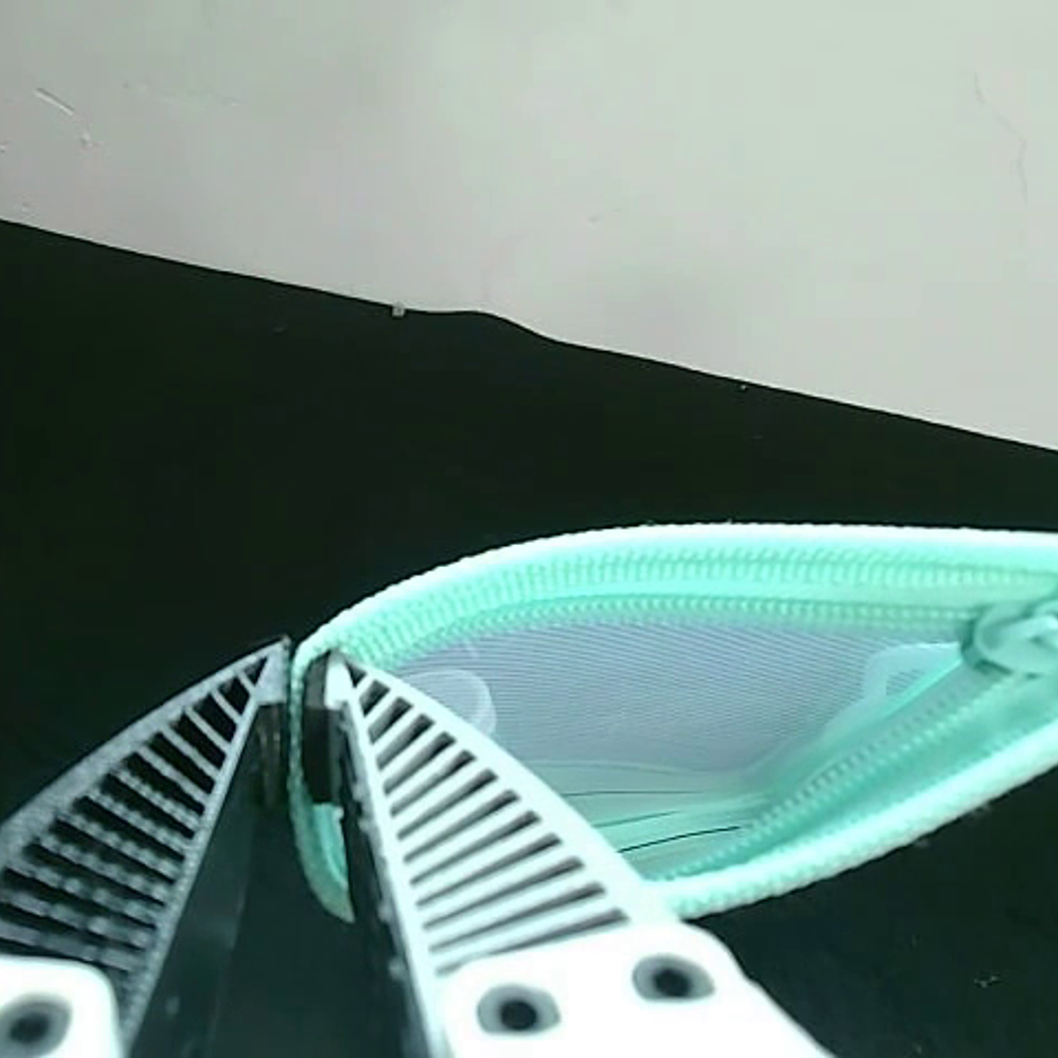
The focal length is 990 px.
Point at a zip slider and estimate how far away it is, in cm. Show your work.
Pixel: (1021, 638)
Edges: (1028, 605), (1039, 672)
Size in pixels = sqrt((1039 - 1028)**2 + (672 - 605)**2) = 68 px
Actual size ~ 1.1 cm
Depth = focal length * actual size / size in pixels = 990 * 1.1 / 68 = 16.0 cm
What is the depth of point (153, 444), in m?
0.518
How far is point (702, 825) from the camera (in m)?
0.181
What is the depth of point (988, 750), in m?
0.157
